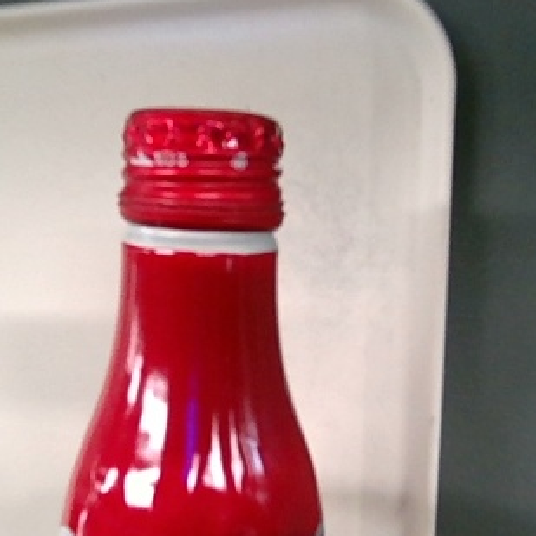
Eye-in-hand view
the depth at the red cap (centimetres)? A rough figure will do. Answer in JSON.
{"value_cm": 10}
